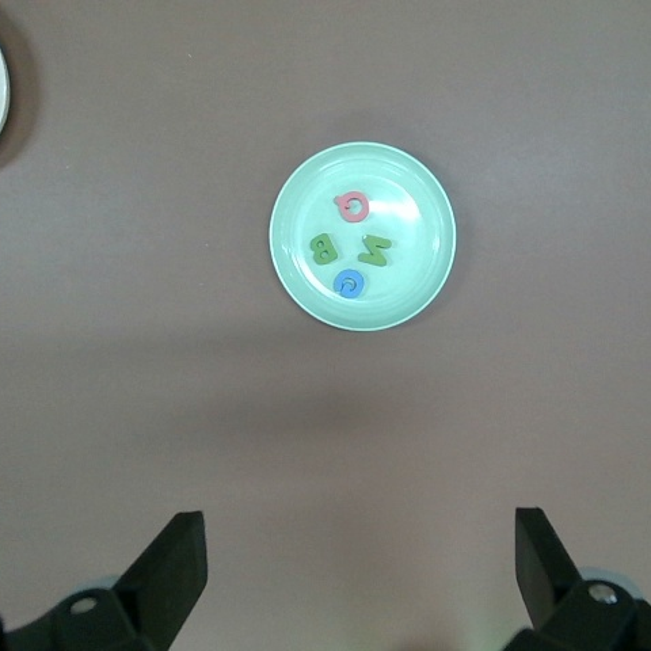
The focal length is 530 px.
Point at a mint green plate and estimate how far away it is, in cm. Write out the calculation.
Pixel: (362, 267)
Opposite edges: (362, 143), (362, 330)
Apparent span = 330 − 143 = 187 px
Physical span ≈ 19.8 cm
Distance = focal length × physical span / apparent span = 530 × 19.8 / 187 = 56.1 cm
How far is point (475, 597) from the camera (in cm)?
64.7
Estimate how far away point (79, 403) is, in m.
0.622
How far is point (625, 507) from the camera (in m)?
0.623
